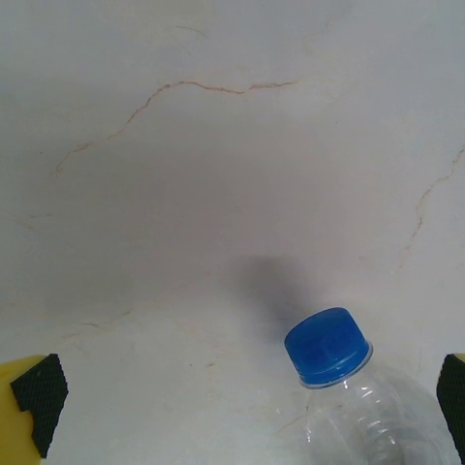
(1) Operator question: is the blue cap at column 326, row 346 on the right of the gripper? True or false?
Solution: True
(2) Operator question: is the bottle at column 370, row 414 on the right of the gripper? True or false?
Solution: True
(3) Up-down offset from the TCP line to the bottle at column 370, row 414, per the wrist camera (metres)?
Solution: Around 0.091 m down, I think.
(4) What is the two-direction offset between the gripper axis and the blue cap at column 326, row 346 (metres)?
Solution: Go 0.029 m right and 0.027 m down.
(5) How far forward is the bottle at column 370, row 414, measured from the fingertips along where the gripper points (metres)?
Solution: Still 0.061 m.
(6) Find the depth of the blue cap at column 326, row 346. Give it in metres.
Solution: It's 0.141 m away.
